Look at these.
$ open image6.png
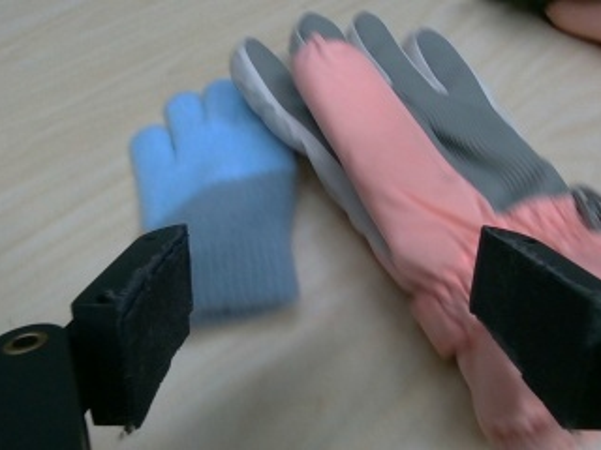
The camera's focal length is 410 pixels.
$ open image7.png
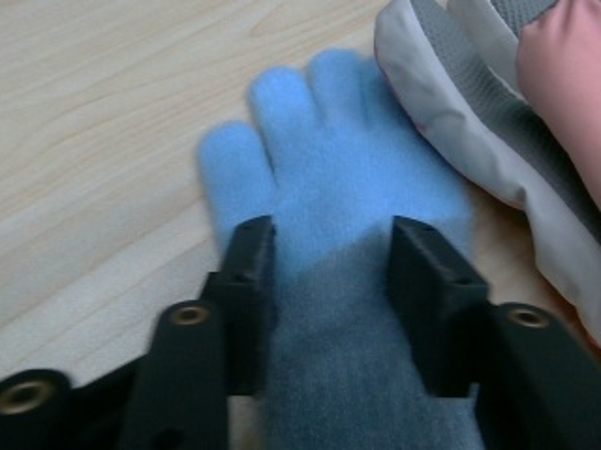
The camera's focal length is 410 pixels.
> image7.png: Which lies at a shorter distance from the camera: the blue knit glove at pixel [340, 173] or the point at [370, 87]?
The blue knit glove at pixel [340, 173]
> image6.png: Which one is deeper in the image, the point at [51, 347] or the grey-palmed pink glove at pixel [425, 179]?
The grey-palmed pink glove at pixel [425, 179]
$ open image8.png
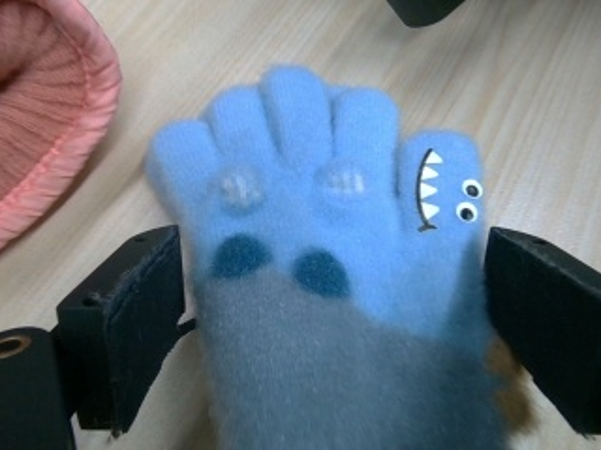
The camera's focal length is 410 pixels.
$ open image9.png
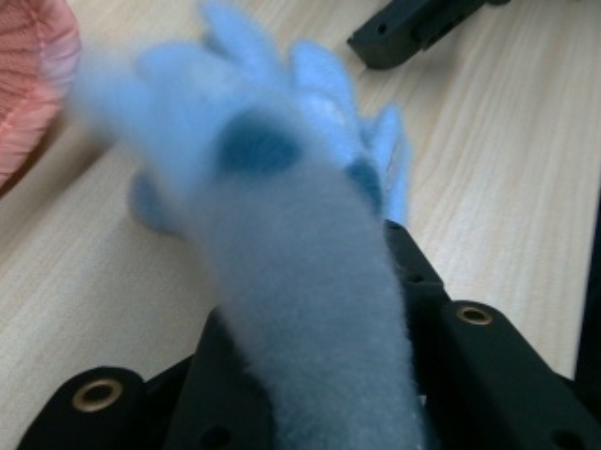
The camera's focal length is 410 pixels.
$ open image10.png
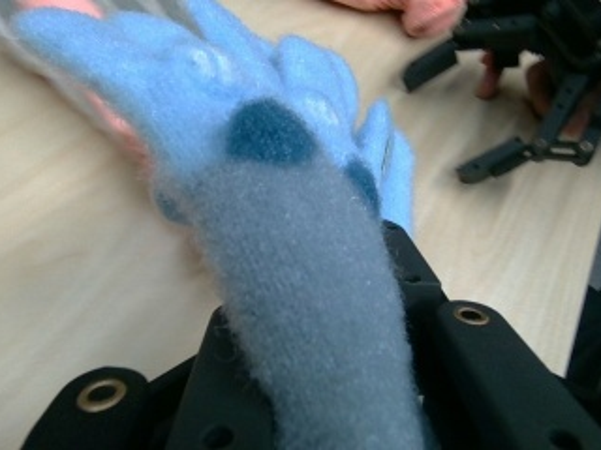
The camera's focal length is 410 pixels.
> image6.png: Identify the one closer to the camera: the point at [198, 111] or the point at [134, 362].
The point at [134, 362]
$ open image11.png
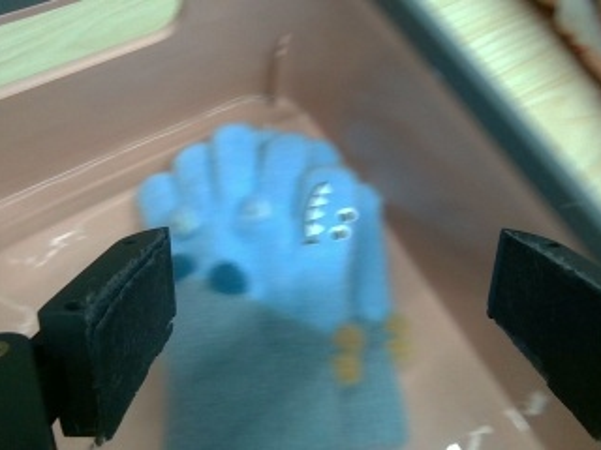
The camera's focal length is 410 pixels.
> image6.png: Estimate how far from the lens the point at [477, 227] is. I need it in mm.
139 millimeters
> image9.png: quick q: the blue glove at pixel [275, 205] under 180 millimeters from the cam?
Yep
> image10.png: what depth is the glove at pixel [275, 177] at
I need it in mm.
75 millimeters
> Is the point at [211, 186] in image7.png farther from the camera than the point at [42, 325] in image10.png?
Nope
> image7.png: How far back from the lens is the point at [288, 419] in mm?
84 millimeters
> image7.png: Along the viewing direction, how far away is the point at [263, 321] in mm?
76 millimeters
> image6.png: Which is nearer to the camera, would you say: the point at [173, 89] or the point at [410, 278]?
The point at [410, 278]
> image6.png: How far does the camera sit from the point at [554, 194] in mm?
150 millimeters
